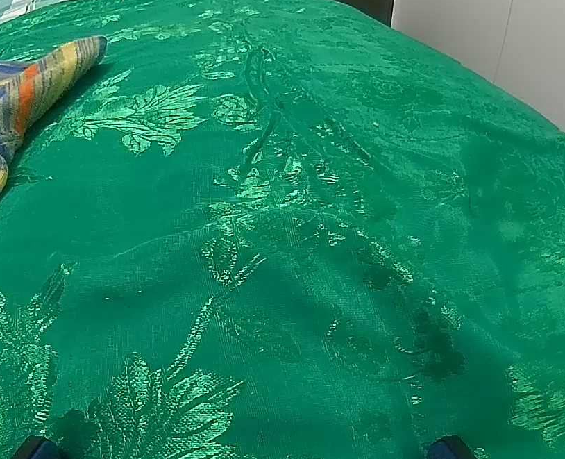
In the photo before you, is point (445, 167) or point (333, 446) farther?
point (445, 167)

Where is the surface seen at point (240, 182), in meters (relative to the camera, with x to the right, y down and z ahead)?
(-0.016, -0.018, 0.164)

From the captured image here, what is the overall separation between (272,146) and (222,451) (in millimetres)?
132

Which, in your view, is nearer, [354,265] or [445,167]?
[354,265]

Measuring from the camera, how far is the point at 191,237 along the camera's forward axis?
13.1cm

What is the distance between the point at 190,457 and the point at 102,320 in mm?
48

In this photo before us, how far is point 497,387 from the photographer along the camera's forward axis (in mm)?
101

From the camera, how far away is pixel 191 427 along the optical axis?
3.57 inches

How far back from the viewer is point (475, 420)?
9.6 cm

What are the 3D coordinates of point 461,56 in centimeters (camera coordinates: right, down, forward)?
(62.4, -62.6, 131.3)

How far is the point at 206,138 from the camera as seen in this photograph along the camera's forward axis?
19.0cm

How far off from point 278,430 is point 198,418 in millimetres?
20

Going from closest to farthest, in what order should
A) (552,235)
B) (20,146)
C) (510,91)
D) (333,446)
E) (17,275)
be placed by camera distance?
(333,446), (17,275), (552,235), (20,146), (510,91)

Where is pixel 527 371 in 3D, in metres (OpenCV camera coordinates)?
(0.074, 0.038, 0.106)

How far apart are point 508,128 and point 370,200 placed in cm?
13.0

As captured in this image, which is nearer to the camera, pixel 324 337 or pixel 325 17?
pixel 324 337

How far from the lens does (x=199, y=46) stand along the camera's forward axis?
0.305 metres

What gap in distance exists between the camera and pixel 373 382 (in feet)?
0.336

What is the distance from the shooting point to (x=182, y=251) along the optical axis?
0.127 metres

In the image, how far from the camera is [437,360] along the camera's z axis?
107 mm

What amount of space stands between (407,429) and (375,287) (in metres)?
0.041

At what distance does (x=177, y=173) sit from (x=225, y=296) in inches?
2.84

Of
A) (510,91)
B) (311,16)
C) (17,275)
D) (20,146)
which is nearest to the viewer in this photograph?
(17,275)
